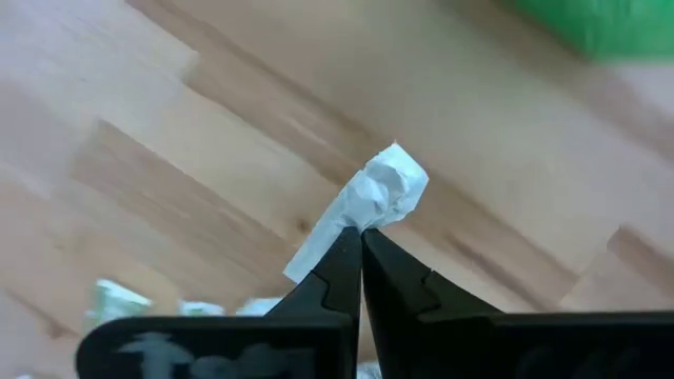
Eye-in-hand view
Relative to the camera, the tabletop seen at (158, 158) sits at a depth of 13.9 cm.
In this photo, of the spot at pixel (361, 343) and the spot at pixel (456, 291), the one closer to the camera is the spot at pixel (456, 291).
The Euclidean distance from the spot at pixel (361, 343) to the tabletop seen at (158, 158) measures 11.6 cm.
